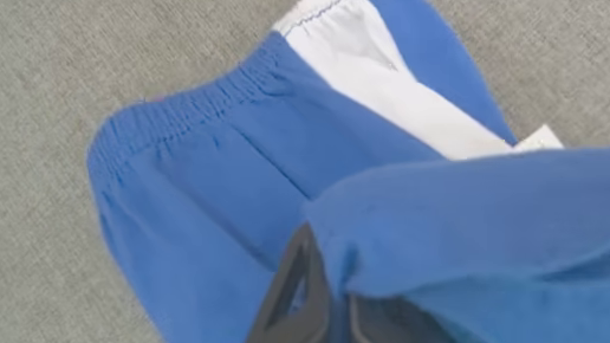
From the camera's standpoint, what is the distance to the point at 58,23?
0.23 metres

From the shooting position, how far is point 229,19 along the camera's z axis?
218 millimetres

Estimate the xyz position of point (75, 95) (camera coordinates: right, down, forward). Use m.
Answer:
(-0.087, -0.029, 0.224)

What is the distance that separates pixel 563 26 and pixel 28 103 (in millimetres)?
199

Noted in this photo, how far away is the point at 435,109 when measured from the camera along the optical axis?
0.17 m

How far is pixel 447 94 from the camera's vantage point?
170mm

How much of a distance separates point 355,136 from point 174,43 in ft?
0.30

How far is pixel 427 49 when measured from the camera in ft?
0.57

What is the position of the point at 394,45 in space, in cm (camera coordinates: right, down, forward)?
(2.6, -3.7, 17.4)

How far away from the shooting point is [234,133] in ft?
0.57

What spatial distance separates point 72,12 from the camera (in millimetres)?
230

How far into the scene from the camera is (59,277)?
21.5 centimetres

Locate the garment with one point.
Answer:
(564,233)
